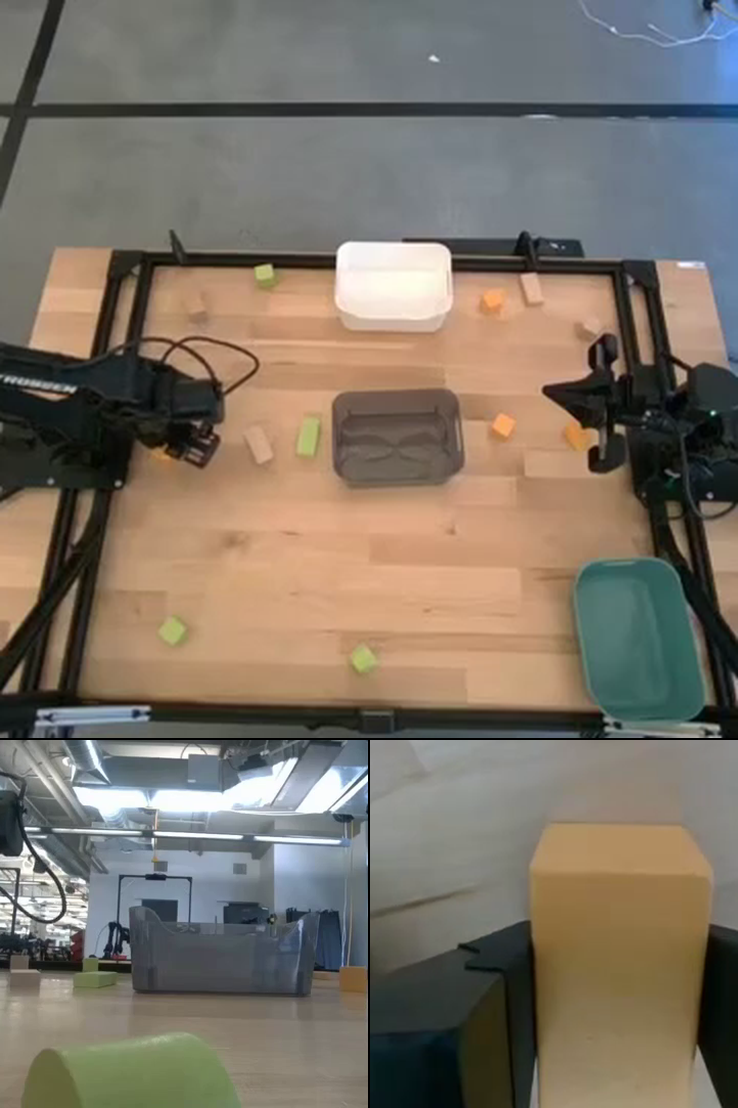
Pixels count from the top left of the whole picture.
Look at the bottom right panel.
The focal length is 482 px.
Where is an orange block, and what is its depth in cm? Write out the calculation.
Pixel: (618, 914)
Endpoints: (535, 975), (703, 975)
Size in the image = 703 − 535 = 168 px
Physical size ≈ 2.9 cm
Depth = focal length × physical size / size in the image = 482 × 2.9 / 168 = 8.3 cm
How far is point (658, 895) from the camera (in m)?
0.078
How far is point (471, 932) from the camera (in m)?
0.112
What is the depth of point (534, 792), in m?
0.099
